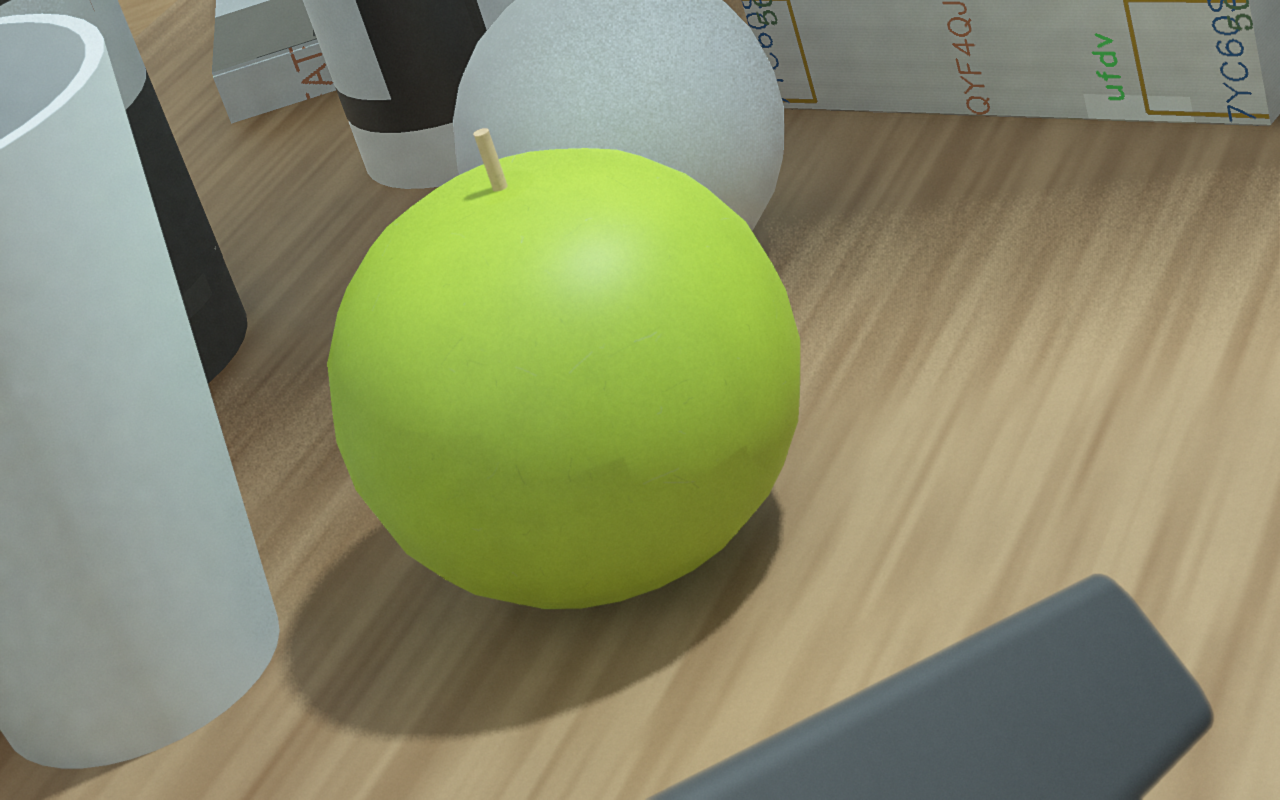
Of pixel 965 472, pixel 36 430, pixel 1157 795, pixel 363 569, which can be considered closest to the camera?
pixel 1157 795

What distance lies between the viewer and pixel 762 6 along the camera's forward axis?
0.577 metres

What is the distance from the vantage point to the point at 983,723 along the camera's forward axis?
21.0 centimetres

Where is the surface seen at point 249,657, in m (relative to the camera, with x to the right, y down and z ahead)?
(-0.068, 0.045, 0.448)

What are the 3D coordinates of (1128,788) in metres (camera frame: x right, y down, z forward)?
(0.040, 0.032, 0.214)

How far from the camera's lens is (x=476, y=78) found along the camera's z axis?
50.6 centimetres

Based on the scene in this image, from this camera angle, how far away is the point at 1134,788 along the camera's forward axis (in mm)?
215

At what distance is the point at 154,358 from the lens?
41.7cm

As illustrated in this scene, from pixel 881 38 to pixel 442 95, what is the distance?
10.4 cm

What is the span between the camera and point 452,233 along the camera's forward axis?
0.411 meters

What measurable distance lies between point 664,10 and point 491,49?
0.035m

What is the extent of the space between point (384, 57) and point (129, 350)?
196 mm

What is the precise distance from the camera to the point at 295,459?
1.691 ft

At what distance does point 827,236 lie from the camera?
532 millimetres

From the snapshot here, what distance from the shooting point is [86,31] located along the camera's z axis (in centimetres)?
41.9

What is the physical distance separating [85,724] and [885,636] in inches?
5.34

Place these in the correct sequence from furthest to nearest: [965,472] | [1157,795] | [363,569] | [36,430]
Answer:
[363,569], [965,472], [36,430], [1157,795]

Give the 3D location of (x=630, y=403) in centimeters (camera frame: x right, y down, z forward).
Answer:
(-0.1, 0.1, 39.8)

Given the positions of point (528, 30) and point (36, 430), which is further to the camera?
point (528, 30)

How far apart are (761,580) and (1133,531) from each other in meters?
0.062

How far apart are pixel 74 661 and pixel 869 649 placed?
0.131 metres

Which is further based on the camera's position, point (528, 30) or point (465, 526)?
point (528, 30)
